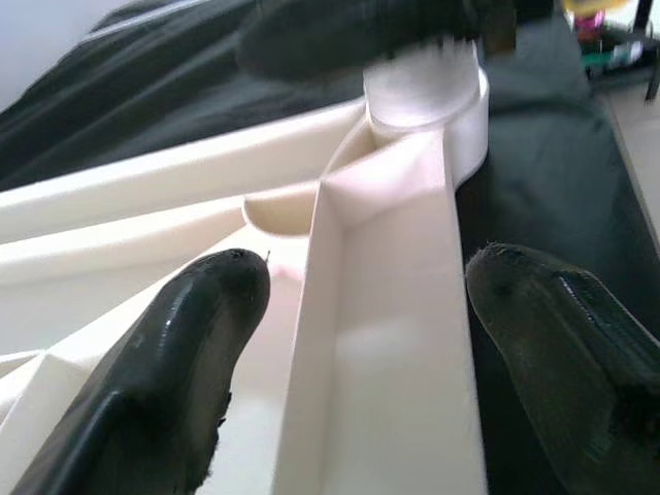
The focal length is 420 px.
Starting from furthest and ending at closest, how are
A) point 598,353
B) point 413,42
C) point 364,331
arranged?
1. point 364,331
2. point 413,42
3. point 598,353

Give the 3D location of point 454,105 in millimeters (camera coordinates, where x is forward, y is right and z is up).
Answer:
(170, 49, 58)

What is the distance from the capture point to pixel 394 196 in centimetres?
18.7

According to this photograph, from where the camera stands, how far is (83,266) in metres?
0.241

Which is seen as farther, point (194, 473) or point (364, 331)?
point (364, 331)

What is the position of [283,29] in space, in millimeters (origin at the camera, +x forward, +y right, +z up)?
(117, -14, 61)

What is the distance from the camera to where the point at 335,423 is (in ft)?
0.450

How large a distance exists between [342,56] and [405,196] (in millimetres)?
84

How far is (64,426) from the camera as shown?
5.6cm

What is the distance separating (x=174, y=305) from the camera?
68 mm

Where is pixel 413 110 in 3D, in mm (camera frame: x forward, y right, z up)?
(171, 33, 56)

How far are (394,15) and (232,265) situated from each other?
0.262 ft

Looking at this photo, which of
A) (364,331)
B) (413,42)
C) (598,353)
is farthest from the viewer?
(364,331)

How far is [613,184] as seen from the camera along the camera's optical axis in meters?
0.185

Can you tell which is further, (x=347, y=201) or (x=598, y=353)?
(x=347, y=201)

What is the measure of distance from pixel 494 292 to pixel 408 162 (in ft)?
0.321

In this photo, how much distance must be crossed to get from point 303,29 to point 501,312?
90mm

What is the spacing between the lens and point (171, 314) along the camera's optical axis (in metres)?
0.066

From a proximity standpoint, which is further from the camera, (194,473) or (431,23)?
(431,23)

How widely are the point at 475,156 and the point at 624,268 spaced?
76 millimetres

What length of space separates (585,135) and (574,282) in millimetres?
173

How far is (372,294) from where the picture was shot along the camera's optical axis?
0.549 feet

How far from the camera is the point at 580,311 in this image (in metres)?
0.065
